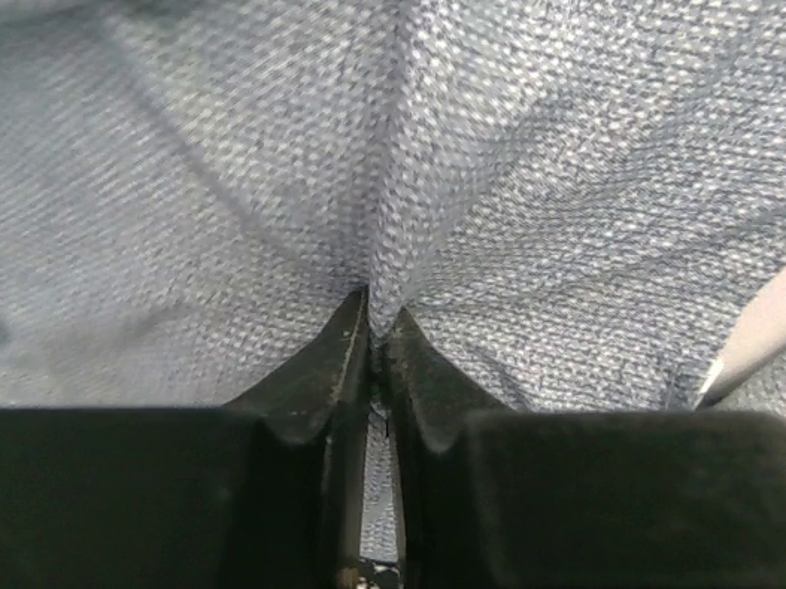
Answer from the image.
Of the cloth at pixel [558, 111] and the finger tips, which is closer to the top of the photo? the cloth at pixel [558, 111]
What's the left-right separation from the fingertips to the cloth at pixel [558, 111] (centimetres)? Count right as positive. 3.8
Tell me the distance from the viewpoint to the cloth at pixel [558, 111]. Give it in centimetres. 12.2
